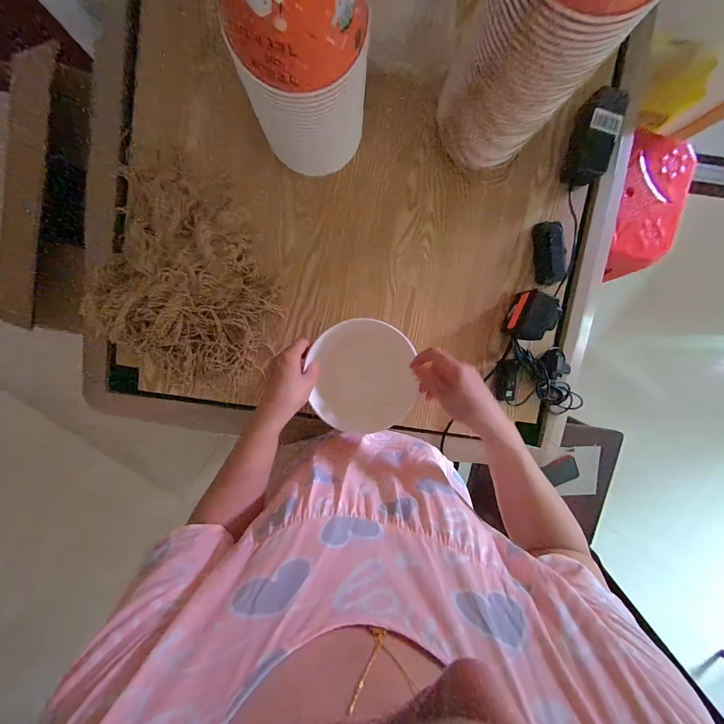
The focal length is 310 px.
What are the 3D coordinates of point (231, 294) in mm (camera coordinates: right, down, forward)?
(-223, -115, 526)

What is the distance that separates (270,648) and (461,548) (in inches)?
6.93

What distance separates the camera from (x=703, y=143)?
171.3 centimetres

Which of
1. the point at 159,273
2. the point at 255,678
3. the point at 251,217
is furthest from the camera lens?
the point at 251,217

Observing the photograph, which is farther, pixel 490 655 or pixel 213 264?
pixel 213 264

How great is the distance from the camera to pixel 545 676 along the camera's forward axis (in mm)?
202

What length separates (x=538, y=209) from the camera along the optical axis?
1.862ft

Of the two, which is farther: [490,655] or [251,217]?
[251,217]

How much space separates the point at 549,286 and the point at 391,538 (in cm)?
52.9

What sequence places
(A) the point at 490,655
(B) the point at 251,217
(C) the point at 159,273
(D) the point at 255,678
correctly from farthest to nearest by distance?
(B) the point at 251,217 → (C) the point at 159,273 → (A) the point at 490,655 → (D) the point at 255,678

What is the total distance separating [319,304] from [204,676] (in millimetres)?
481

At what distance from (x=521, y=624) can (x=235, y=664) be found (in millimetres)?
203

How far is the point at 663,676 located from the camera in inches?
8.13

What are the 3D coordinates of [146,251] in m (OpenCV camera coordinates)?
(-0.339, -0.175, 0.486)

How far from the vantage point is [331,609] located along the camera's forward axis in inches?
9.07

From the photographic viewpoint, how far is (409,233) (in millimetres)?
561

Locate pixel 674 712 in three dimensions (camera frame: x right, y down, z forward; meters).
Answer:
(0.190, 0.213, 0.187)

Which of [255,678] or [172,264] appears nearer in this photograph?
[255,678]

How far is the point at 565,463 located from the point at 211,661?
110.1 centimetres

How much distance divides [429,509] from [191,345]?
45.3 centimetres

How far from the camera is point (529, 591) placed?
0.267 metres

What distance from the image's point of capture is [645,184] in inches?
29.50

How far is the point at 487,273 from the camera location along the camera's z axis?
0.587 meters
